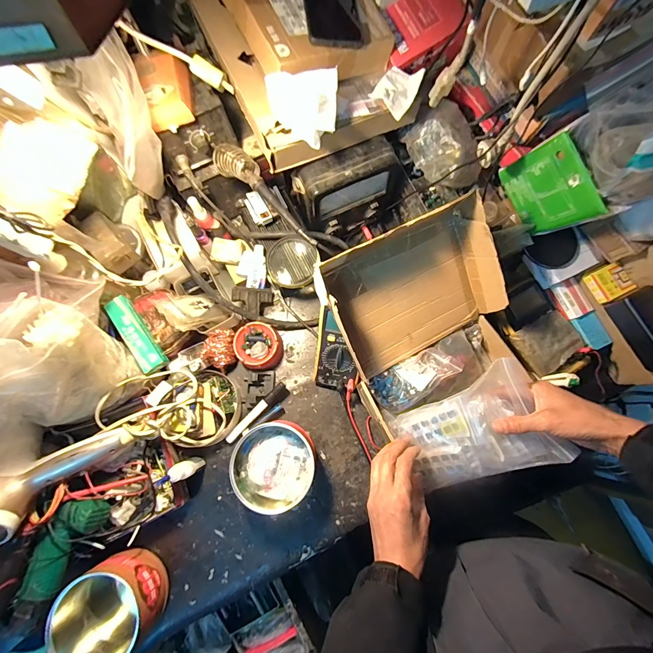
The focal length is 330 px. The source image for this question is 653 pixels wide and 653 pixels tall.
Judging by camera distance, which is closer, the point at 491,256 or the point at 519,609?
the point at 519,609

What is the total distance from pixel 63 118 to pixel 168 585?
2.229 feet

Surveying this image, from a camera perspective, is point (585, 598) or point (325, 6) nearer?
point (585, 598)

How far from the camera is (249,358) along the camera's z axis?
0.60 meters

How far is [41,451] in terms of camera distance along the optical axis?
50.8 centimetres

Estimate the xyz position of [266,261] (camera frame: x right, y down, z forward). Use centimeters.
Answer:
(-11.1, -12.0, 61.0)

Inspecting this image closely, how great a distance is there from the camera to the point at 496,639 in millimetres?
321

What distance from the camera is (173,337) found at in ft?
1.94

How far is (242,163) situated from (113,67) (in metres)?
0.18

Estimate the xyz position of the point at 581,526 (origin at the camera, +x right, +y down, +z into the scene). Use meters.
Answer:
(0.704, 0.553, 0.909)

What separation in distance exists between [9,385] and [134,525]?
0.31m

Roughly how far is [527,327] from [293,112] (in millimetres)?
529

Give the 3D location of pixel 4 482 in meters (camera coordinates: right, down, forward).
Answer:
(-0.429, 0.209, 0.439)

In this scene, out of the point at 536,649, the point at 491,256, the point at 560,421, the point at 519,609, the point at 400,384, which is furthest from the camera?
the point at 400,384

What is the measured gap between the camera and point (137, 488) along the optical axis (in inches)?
21.45

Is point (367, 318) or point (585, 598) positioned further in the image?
point (367, 318)

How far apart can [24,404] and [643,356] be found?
91.3 centimetres

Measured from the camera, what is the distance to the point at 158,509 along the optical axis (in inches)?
21.11

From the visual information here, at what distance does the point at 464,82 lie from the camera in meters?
0.61

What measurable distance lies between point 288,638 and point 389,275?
703 millimetres

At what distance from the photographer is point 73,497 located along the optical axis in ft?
1.58

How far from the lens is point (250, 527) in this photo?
1.860ft

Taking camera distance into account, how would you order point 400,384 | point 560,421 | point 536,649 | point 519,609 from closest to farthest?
1. point 536,649
2. point 519,609
3. point 560,421
4. point 400,384
